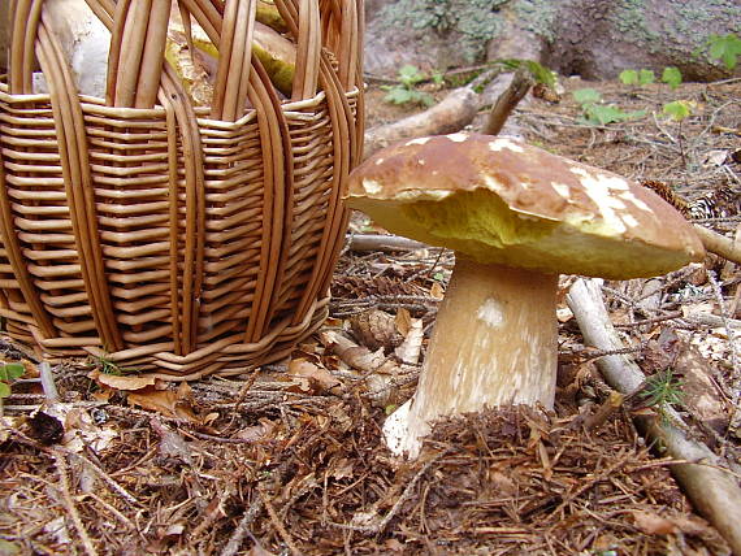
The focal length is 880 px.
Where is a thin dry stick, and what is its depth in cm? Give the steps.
Pixel: (395, 505)
Edge pixels: (358, 531), (450, 450)
Size in pixels = sqrt((450 - 358)^2 + (531 - 450)^2) = 123 px
True size ≈ 5.2 cm
Distance = focal length * true size / size in pixels = 880 * 5.2 / 123 = 37.2 cm
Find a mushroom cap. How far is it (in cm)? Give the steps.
Pixel: (520, 207)
Edge pixels: (351, 173), (702, 248)
Size in pixels = sqrt((702 - 351)^2 + (248 - 173)^2) = 359 px
True size ≈ 14.5 cm
Distance = focal length * true size / size in pixels = 880 * 14.5 / 359 = 35.5 cm
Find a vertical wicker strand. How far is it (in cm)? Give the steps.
Pixel: (87, 204)
Edge pixels: (46, 14), (113, 350)
Size in pixels = sqrt((113 - 46)^2 + (350 - 14)^2) = 343 px
True size ≈ 17.2 cm
Distance = focal length * true size / size in pixels = 880 * 17.2 / 343 = 44.1 cm
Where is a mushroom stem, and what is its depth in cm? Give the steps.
Pixel: (485, 350)
Edge pixels: (399, 451), (545, 274)
Size in pixels = sqrt((545 - 399)^2 + (451 - 274)^2) = 229 px
True size ≈ 10.5 cm
Distance = focal length * true size / size in pixels = 880 * 10.5 / 229 = 40.3 cm
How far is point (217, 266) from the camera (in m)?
0.457
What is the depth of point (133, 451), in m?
0.435
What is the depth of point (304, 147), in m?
0.471
